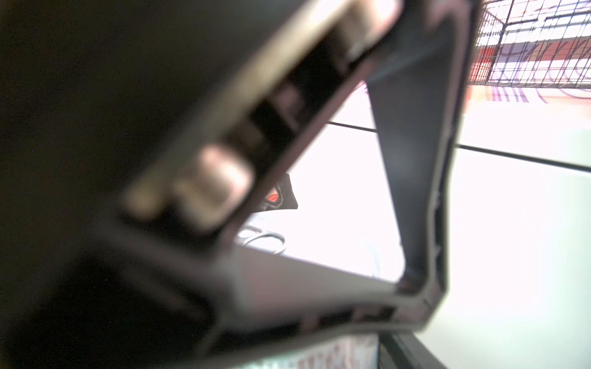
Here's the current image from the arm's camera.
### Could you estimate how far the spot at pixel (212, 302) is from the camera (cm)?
3.6

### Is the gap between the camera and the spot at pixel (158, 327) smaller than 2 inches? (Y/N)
Y

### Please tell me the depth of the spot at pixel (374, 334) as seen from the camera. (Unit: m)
0.061

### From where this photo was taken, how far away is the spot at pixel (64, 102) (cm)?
2.7

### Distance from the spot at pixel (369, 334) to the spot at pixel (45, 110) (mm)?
81

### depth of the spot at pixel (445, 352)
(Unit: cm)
21.3

